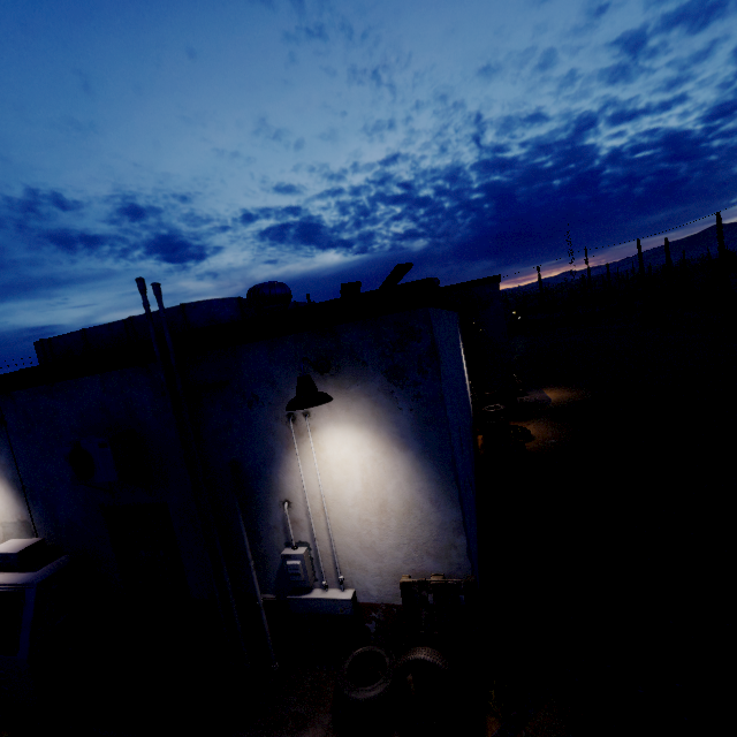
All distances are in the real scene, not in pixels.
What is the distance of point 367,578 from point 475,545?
137 centimetres

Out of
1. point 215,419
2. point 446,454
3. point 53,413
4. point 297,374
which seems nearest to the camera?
point 446,454

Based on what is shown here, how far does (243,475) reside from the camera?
4426mm

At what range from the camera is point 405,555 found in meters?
4.02

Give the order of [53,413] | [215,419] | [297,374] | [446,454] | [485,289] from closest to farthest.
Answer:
[446,454] → [297,374] → [215,419] → [53,413] → [485,289]

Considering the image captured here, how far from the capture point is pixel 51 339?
6273 mm

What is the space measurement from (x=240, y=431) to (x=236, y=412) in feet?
0.73

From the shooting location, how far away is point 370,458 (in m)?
3.97

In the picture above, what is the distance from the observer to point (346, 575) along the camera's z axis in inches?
167

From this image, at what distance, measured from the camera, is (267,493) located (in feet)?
14.4

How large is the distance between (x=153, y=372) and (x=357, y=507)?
2978 mm

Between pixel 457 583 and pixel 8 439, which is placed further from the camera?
pixel 8 439

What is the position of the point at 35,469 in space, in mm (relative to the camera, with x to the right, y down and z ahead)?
(-4856, 1468, 5367)

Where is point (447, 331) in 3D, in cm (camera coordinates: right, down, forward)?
(126, -60, 590)

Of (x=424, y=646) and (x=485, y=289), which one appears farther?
(x=485, y=289)

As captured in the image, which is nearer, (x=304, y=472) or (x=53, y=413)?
(x=304, y=472)

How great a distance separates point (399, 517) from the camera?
3.98 metres

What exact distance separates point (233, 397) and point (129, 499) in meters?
2.26

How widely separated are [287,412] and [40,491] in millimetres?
4286

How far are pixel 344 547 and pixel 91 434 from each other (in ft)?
12.0

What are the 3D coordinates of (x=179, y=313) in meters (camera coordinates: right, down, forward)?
(-2.84, -0.82, 5.53)

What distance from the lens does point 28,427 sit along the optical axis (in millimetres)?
5281

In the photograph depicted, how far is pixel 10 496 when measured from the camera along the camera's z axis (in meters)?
5.59
